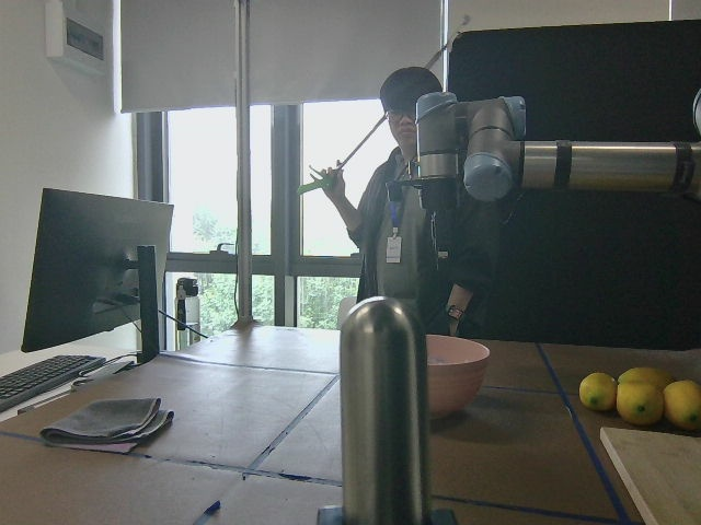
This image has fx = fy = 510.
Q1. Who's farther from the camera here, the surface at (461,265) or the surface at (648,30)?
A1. The surface at (648,30).

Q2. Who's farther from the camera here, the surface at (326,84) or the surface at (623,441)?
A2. The surface at (326,84).

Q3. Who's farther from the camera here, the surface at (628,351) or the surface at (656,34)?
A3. The surface at (656,34).

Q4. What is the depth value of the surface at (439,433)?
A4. 2.3 feet.

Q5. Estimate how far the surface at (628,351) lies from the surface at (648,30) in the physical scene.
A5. 6.5 feet.

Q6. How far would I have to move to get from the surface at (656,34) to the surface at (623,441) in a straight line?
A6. 8.1 feet.

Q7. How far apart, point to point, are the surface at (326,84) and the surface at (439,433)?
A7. 8.4 feet.

